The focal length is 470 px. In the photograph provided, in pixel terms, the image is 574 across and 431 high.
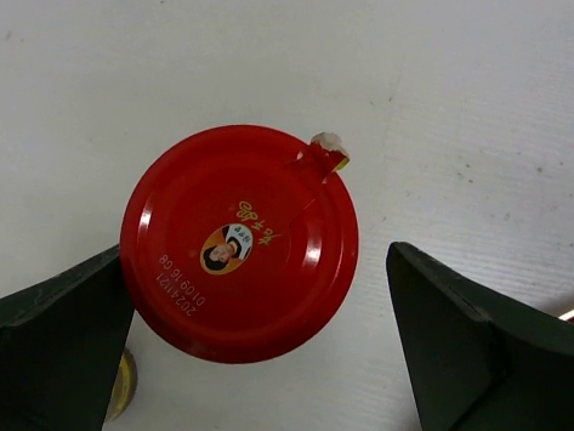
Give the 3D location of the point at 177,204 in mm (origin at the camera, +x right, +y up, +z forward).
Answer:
(-30, 3, 130)

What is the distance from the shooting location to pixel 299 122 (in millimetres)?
278

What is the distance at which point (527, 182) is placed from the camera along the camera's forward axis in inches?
10.40

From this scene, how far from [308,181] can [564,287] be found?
0.631ft

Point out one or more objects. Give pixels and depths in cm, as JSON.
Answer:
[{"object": "red-lidded brown jar", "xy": [242, 242], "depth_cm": 12.7}]

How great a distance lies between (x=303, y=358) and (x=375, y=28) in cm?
19.9

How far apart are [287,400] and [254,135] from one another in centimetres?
16.3

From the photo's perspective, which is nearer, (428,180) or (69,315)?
(69,315)

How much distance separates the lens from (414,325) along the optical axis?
0.407 ft

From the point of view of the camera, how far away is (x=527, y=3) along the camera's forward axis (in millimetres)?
287

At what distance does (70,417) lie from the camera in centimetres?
10.2

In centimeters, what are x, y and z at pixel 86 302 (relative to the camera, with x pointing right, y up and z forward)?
(-4.7, -2.0, 10.9)

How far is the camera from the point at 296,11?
29.3 cm

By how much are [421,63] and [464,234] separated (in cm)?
10.5

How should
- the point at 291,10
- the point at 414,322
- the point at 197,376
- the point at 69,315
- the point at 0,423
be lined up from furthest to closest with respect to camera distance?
the point at 291,10 → the point at 197,376 → the point at 414,322 → the point at 69,315 → the point at 0,423

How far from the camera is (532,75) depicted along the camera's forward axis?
27.7 centimetres

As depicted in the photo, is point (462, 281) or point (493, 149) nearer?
point (462, 281)

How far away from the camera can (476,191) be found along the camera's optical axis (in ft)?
0.867
